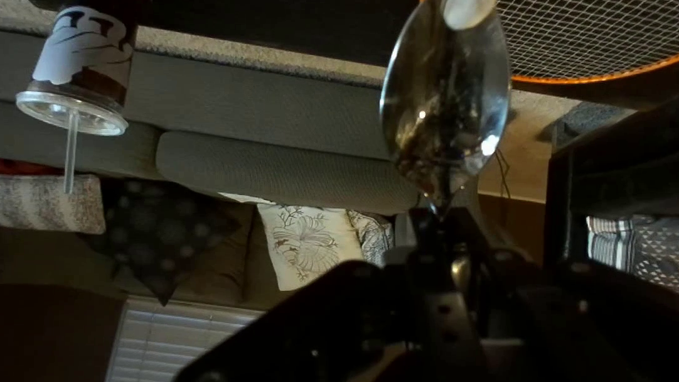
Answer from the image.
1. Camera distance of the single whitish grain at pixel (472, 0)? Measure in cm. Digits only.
13.7
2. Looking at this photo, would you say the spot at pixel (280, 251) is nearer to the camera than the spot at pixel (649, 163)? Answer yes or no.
No.
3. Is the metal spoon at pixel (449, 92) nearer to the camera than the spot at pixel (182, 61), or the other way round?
metal spoon at pixel (449, 92)
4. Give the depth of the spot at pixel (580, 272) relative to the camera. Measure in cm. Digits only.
11.5
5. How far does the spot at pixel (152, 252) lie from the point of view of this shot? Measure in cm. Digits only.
179.8
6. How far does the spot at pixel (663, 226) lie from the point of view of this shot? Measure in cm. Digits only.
109.8
